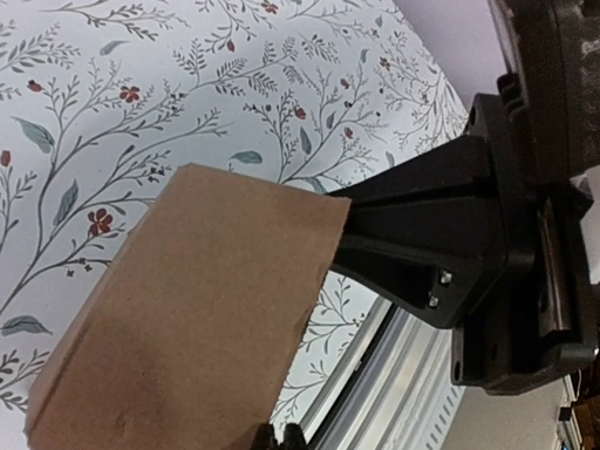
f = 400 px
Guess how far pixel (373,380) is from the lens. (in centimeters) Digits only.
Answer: 30.7
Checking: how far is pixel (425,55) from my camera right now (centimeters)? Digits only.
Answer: 52.4
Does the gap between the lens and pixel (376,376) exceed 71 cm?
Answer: No
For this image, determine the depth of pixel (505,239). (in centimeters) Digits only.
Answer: 10.2
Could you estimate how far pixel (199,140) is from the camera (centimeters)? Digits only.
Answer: 25.9
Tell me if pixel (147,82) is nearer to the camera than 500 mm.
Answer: Yes
